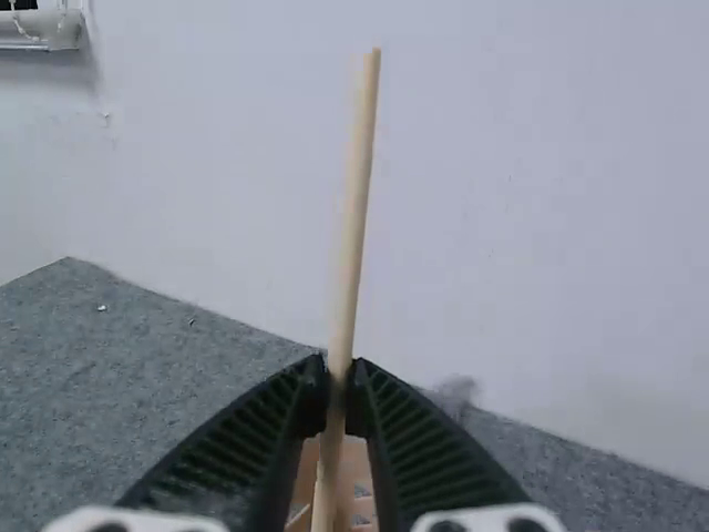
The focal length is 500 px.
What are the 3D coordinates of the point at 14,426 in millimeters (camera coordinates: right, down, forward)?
(-276, 125, 393)

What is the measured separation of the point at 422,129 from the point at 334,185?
93 millimetres

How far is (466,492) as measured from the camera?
0.081 meters

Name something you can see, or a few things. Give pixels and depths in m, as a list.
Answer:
- white wall [532,167]: 0.332 m

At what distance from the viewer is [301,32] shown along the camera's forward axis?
1.166 ft

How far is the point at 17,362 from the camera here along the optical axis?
465 millimetres

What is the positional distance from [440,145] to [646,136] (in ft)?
0.417

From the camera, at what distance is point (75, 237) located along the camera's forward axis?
603 millimetres

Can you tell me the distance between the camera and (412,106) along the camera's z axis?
0.350 metres

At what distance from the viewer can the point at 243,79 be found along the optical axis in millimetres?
402

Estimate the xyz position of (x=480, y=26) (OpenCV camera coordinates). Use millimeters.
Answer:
(70, -146, 303)

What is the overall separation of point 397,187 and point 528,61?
128 mm

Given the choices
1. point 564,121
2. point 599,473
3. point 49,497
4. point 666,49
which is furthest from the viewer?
point 599,473

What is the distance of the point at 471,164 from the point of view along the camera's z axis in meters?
0.351

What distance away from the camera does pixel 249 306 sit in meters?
0.521

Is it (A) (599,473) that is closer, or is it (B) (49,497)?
(B) (49,497)

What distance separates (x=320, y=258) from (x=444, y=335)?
5.10 inches

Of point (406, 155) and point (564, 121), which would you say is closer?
point (564, 121)
